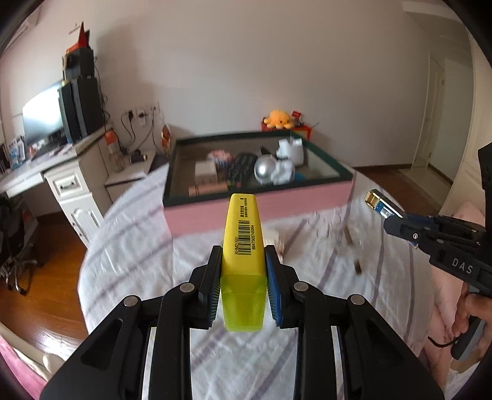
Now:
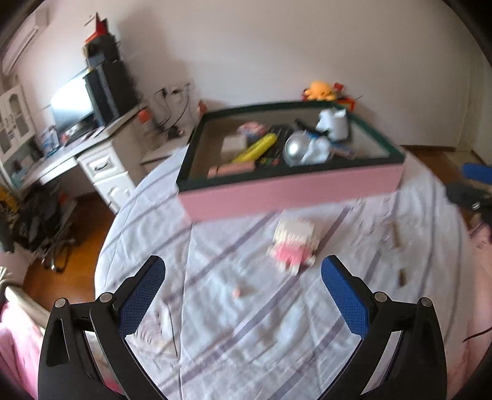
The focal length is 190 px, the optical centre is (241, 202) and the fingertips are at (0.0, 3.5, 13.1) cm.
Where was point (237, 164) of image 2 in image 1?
[212, 185]
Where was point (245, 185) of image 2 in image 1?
[221, 202]
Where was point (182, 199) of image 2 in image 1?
[165, 215]
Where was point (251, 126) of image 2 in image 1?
[218, 154]
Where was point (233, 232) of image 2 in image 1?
[210, 242]
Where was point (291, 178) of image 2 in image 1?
[259, 195]
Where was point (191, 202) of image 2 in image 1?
[174, 217]
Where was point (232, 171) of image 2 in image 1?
[210, 190]
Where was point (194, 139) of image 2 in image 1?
[171, 162]
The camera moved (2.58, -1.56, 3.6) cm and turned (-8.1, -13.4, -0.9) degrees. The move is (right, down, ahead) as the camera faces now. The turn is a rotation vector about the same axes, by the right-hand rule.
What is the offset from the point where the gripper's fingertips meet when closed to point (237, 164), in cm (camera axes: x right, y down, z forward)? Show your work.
Match in image 1: (212, 185)
Lens distortion: small
Without the rotation = (212, 185) rotated by (8.1, 13.4, 0.9) degrees = (257, 157)
Disparity in x = 257 - 237 = 20 px
Pixels from centre = 257 - 241 = 16 px
Depth = (focal length * move right - pixels from centre * move ahead) / disparity = (190 * 2.58 - 16 * 3.6) / 20 = (490.2 - 57.6) / 20 = 432.6 / 20 = 21.6 cm
Right of the camera = (x - centre x) * depth / focal length = (237 - 241) * 21.6 / 190 = -0.5 cm
Down from the camera = (y - centre y) * depth / focal length = (164 - 202) * 21.6 / 190 = -4.3 cm
Offset = (right, down, depth) - fingertips = (-0.5, -4.3, 21.6) - (0.0, 3.5, 13.1) = (-0.5, -7.8, 8.5) cm
Is that point where the fingertips would close? no
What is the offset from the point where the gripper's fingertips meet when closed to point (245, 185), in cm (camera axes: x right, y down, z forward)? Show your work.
Match in image 1: (221, 202)
Lens distortion: small
Without the rotation = (221, 202) rotated by (8.1, 13.4, 0.9) degrees = (266, 175)
Disparity in x = 266 - 245 = 21 px
Pixels from centre = 266 - 241 = 25 px
Depth = (focal length * move right - pixels from centre * move ahead) / disparity = (190 * 2.58 - 25 * 3.6) / 21 = (490.2 - 90) / 21 = 400.2 / 21 = 19.1 cm
Right of the camera = (x - centre x) * depth / focal length = (245 - 241) * 19.1 / 190 = 0.4 cm
Down from the camera = (y - centre y) * depth / focal length = (185 - 202) * 19.1 / 190 = -1.7 cm
Offset = (right, down, depth) - fingertips = (0.4, -1.7, 19.1) - (0.0, 3.5, 13.1) = (0.4, -5.2, 6.0) cm
Is that point where the fingertips would close? no
